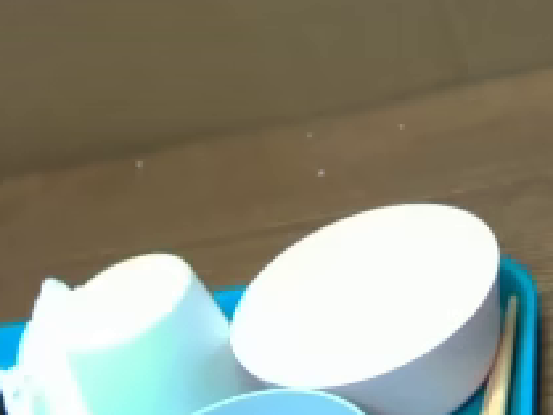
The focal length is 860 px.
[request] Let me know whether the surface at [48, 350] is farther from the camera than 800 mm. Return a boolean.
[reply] false
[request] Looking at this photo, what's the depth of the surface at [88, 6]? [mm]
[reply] ~707 mm
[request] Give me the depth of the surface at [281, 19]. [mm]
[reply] ~653 mm
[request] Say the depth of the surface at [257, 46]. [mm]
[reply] ~674 mm
